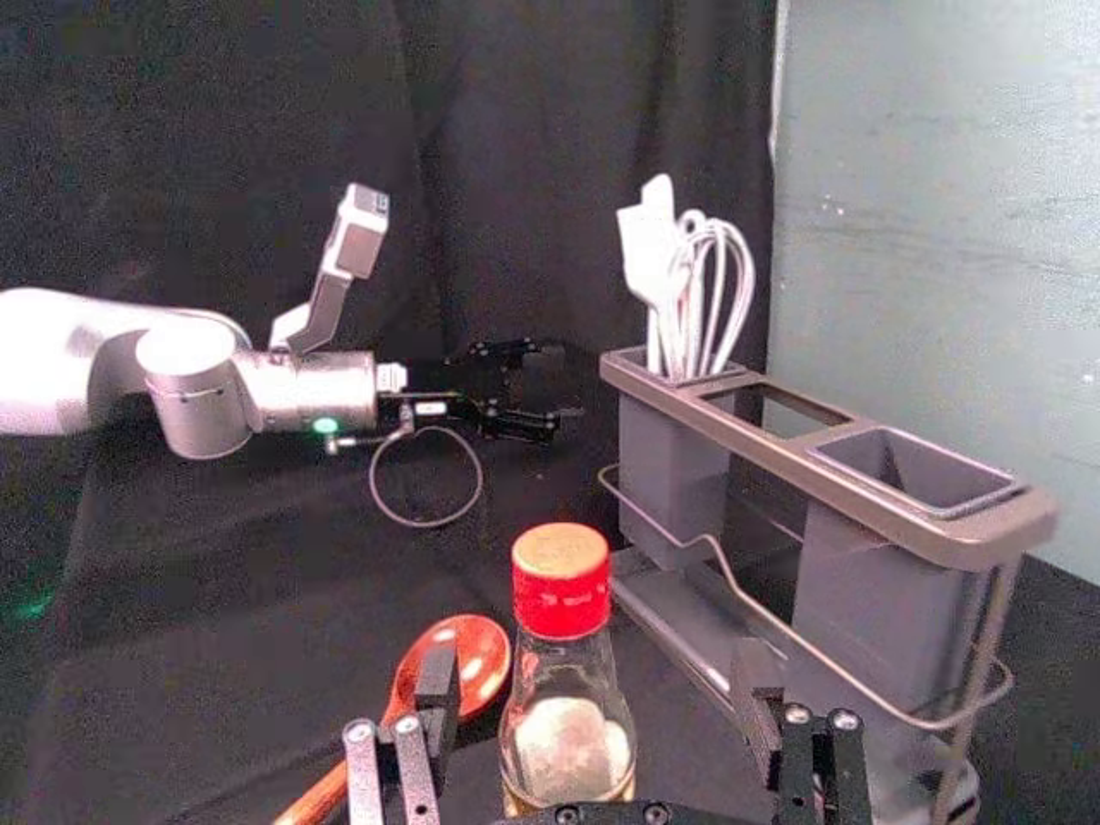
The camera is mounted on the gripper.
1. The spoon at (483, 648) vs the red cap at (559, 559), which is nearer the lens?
red cap
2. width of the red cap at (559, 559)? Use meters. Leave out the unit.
0.027
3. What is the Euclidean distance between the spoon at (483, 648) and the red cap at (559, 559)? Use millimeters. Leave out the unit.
205
